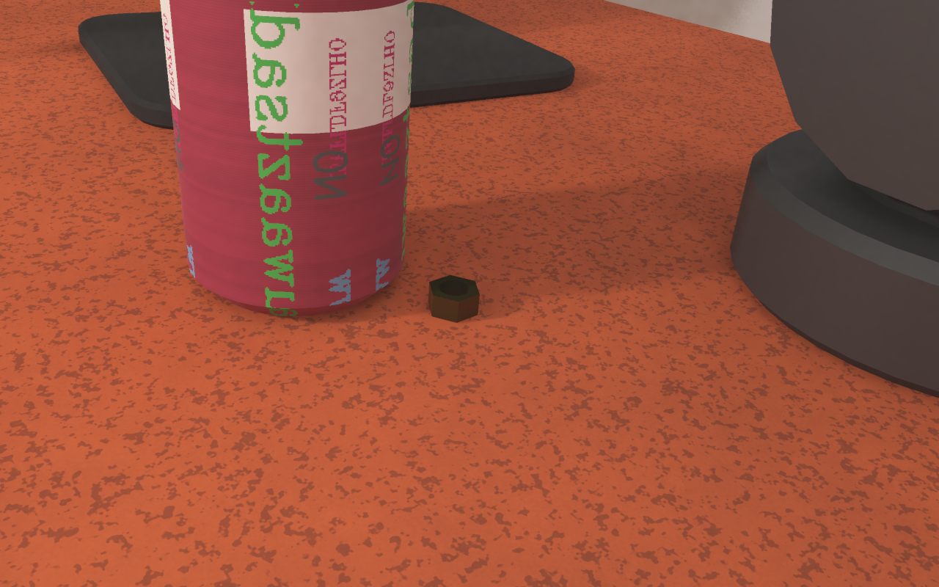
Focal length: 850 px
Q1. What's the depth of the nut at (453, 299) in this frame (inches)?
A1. 8.9in

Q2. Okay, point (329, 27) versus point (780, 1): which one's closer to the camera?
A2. Point (329, 27)

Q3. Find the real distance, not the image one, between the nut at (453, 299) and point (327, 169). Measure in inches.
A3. 1.9in

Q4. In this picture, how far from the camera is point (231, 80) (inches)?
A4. 7.5in

